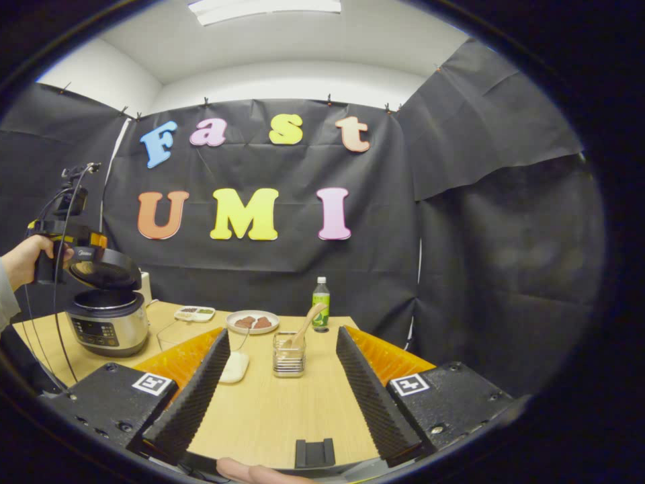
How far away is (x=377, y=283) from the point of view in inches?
43.05

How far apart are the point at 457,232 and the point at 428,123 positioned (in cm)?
64.6

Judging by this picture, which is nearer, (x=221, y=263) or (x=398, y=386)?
(x=398, y=386)

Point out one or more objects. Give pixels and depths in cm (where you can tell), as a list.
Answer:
- wooden spoon [301,333]: 48.9 cm
- chopstick holder [289,355]: 42.9 cm
- table [267,416]

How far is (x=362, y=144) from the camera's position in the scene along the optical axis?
112.8 cm

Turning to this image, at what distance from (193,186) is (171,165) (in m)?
0.229

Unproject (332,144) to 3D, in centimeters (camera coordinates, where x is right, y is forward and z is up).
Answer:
(7.8, 111.7, 62.4)

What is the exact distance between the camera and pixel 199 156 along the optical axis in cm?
99.9

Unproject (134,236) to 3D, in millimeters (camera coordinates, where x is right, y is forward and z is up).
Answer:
(-1034, 862, 42)

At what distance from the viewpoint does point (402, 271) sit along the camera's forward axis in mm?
1091

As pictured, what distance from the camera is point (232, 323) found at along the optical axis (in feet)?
2.311

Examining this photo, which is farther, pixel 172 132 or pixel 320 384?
pixel 172 132

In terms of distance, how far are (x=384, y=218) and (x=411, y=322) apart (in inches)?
26.49

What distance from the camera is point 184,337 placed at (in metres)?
0.528

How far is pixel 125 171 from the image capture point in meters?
0.831

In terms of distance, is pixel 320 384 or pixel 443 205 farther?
pixel 443 205

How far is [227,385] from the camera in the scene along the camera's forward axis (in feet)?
1.118

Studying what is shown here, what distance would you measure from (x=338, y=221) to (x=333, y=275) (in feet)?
1.032
